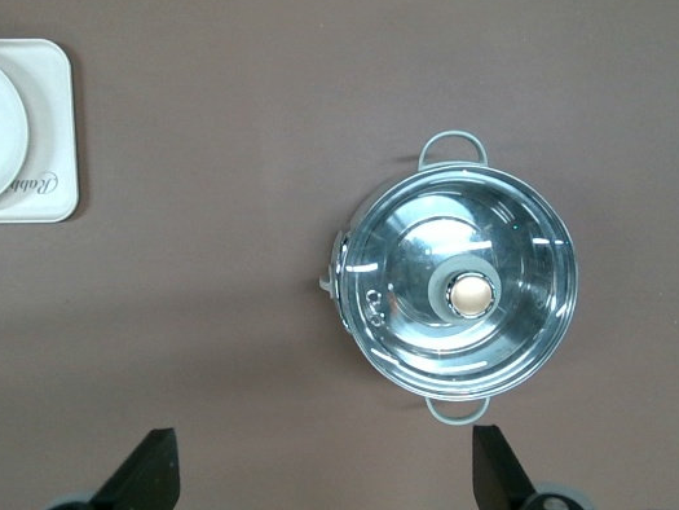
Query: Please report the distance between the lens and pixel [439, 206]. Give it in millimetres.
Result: About 594 mm.
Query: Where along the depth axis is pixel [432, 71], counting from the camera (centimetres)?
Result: Pixel [432, 71] sits about 61.1 cm away.
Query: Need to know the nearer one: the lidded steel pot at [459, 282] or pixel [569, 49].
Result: Looks like the lidded steel pot at [459, 282].
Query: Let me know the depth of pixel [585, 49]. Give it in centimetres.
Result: Around 60.2 cm.
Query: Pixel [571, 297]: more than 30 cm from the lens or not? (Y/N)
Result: Y
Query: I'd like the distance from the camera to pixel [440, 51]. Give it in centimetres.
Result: It's 60.8 cm away.
